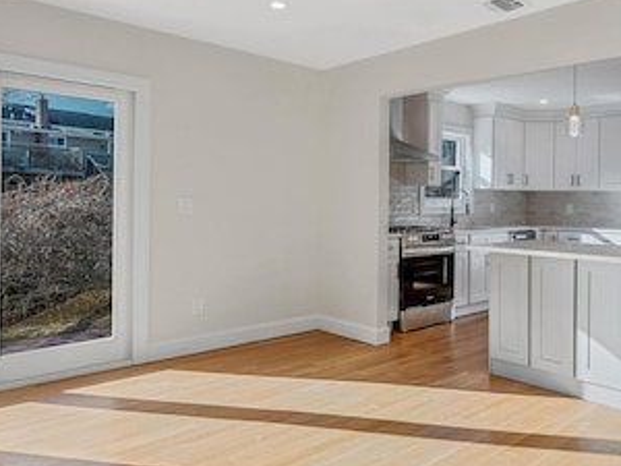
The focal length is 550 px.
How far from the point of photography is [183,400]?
3.66 meters

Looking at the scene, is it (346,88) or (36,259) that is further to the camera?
(346,88)

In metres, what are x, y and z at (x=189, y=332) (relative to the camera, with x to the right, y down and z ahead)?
(-0.95, 0.81, 4.75)

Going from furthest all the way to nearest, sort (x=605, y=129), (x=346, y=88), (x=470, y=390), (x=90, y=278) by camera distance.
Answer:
(x=605, y=129), (x=346, y=88), (x=90, y=278), (x=470, y=390)

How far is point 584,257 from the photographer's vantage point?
3.34 meters

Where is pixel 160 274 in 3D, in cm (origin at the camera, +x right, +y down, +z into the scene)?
(-114, 32, 460)

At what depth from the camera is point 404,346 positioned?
4.83 m

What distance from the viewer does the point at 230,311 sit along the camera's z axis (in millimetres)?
4991

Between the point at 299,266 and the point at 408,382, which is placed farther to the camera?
the point at 299,266

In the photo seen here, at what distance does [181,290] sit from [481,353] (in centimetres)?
256

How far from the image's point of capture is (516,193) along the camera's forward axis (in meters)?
7.66

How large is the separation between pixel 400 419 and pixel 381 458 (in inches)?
19.5

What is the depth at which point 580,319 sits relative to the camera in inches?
134

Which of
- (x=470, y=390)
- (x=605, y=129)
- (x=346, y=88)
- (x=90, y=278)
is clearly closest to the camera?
(x=470, y=390)

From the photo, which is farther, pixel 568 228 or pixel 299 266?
pixel 568 228

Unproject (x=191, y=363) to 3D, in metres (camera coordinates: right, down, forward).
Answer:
(-0.88, 1.01, 4.49)

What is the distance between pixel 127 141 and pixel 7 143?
2.53 feet

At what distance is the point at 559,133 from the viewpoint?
22.6ft

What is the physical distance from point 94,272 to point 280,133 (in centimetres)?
199

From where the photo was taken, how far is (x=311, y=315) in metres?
5.53

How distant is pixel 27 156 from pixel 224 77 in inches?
64.6

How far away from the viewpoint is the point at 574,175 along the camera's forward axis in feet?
22.1

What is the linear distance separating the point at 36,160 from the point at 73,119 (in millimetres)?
396
